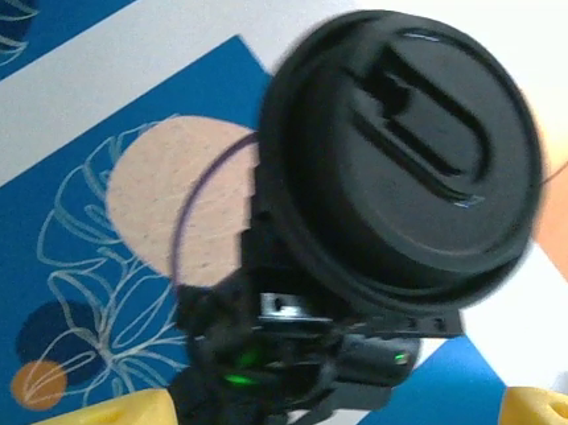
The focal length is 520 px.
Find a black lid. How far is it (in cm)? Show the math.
Location: (399, 176)
Edges: (396, 310), (404, 14)
Size in the image = √((404 - 396)² + (310 - 14)²) = 296 px
Physical size ≈ 7.6 cm
Depth = focal length · physical size / size in the image = 520 · 7.6 / 296 = 13.4 cm
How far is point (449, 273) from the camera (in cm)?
12.7
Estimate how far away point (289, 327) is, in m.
0.20
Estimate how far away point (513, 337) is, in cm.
79.8
